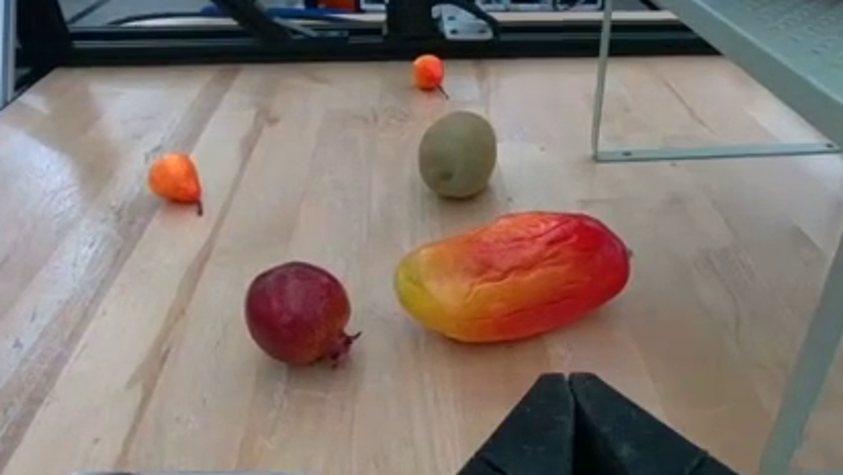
A gripper closing on the fruit seen at (512, 279) needs an opening of about 6 centimeters.
At full length, the fruit seen at (512, 279) measures close to 12 centimeters.
